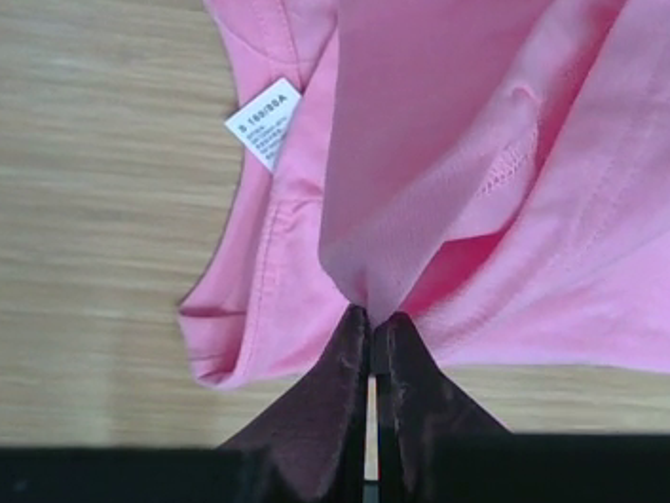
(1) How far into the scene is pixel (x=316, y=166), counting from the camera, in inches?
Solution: 11.6 inches
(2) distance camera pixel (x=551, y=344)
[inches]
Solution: 14.0 inches
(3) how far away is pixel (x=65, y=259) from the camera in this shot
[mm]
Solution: 323 millimetres
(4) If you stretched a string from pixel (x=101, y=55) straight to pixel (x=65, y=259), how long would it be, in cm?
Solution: 9.3 centimetres
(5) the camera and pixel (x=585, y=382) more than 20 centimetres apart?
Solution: yes
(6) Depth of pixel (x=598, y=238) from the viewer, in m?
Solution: 0.213 metres
